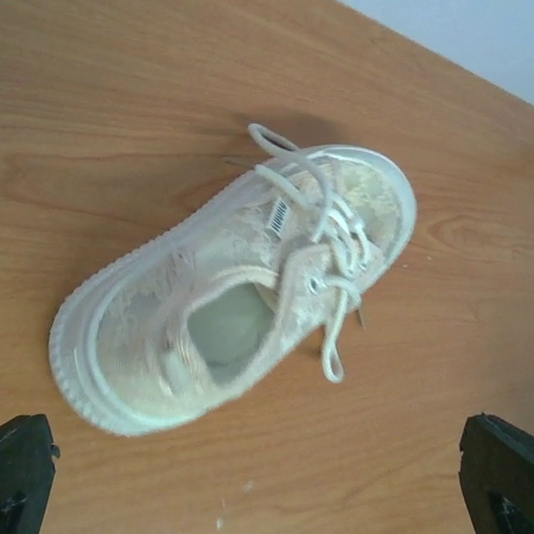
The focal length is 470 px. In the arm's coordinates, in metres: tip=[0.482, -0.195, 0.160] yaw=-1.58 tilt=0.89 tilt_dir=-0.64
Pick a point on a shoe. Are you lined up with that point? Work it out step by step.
Shoe: pixel (166, 336)
Going straight down, the gripper lands at: (76, 417)
Error right in the image ≈ 0.011 m
Error up in the image ≈ 0.029 m
Image right, in the arm's axes = (cos(yaw), sin(yaw)) = (cos(-1.58), sin(-1.58)) = (-0.009, -1.000)
Image up, in the arm's axes = (-sin(yaw), cos(yaw)) = (1.000, -0.009)
Move = error right × image right + error up × image up = 0.011 × (-0.009, -1.000) + 0.029 × (1.000, -0.009) = (0.029, -0.011) m
Target = tip + move = (0.482, -0.195) + (0.029, -0.011) = (0.511, -0.206) m
Distance to move = √(0.029² + (-0.011)²) = 0.031 m
Lined up (within 0.02 m)? 0.031 ≥ 0.02, so no
